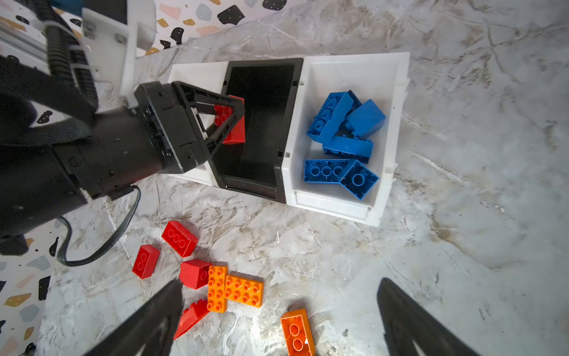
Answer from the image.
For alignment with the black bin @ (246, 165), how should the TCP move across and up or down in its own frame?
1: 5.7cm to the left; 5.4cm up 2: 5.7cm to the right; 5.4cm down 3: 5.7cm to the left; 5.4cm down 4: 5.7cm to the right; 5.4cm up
3
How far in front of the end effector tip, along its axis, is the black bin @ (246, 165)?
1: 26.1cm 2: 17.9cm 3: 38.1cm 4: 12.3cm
1
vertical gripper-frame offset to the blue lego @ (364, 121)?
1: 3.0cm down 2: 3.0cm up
2
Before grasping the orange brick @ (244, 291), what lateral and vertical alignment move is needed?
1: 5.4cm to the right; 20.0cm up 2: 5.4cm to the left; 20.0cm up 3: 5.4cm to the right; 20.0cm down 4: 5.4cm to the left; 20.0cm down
4
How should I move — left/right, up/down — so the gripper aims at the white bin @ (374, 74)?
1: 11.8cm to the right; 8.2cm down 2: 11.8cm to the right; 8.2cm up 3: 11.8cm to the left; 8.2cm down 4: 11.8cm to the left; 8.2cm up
2
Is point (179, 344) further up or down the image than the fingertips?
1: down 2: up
1
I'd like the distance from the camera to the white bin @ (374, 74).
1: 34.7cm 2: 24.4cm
2
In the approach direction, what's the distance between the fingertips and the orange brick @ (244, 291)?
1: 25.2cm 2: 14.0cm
2
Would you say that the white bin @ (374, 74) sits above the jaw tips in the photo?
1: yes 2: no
1
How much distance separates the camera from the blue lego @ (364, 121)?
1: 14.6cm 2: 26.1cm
2
